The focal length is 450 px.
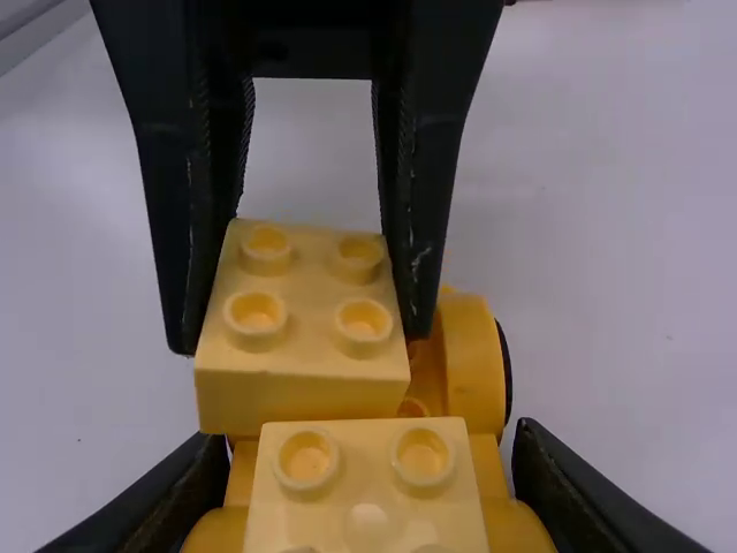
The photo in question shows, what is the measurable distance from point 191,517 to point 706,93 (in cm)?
27.4

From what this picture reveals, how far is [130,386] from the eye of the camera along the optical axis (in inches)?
4.88

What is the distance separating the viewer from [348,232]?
89 mm

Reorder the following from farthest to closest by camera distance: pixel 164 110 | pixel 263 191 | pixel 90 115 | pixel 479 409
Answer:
pixel 90 115, pixel 263 191, pixel 479 409, pixel 164 110

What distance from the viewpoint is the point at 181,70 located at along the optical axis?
64mm

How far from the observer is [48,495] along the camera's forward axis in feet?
0.342

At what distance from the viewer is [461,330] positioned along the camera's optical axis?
9.1 centimetres

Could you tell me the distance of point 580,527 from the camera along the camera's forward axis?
0.065 meters

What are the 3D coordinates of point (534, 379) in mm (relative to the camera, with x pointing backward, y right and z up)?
(-117, 43, -25)

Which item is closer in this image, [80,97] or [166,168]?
[166,168]

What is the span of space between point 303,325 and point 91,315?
0.341 feet

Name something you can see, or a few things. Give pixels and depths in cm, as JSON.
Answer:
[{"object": "yellow wheeled build", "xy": [475, 358], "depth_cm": 8.8}]

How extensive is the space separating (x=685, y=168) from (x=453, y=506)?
0.585 ft

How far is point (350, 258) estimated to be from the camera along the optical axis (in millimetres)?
85

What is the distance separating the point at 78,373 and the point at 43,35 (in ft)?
1.085

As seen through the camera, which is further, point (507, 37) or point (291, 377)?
point (507, 37)

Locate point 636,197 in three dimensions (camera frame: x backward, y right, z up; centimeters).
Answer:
(-16.6, 9.9, 3.1)

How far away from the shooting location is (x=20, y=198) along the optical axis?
0.639 ft
